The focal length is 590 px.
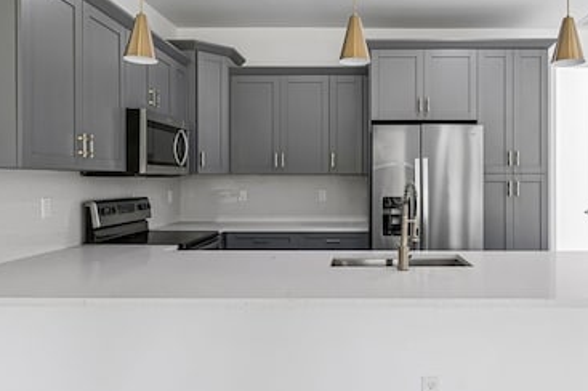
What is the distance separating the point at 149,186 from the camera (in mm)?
4499

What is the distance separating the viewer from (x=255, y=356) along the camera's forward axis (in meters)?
2.28

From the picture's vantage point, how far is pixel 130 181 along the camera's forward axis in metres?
4.19

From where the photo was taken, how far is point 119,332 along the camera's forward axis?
2.32m

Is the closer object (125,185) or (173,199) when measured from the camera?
(125,185)

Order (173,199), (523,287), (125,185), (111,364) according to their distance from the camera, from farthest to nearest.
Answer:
(173,199), (125,185), (111,364), (523,287)

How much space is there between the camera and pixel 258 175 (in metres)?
5.03

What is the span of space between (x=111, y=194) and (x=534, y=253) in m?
2.62

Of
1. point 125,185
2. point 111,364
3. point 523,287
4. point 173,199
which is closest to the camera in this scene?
point 523,287

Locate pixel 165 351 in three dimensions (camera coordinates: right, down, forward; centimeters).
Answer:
(-48, 59, 231)

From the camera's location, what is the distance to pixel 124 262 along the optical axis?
2.67 metres

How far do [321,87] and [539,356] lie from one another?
10.1 feet

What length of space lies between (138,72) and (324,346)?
6.61 feet

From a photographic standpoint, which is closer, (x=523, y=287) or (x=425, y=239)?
(x=523, y=287)

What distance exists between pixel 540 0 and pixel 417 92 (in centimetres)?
109

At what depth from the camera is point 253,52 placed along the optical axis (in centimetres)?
508

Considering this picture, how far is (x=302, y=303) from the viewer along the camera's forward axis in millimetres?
1803

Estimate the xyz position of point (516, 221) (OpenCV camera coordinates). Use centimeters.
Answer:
(171, 20, 438)

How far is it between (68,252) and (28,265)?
0.47 m

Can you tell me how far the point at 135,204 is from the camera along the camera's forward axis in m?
4.06

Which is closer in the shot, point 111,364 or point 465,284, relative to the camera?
point 465,284

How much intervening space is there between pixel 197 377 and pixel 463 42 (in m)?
3.20

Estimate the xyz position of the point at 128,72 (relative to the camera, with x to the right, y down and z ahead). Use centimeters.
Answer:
(-89, -67, 332)
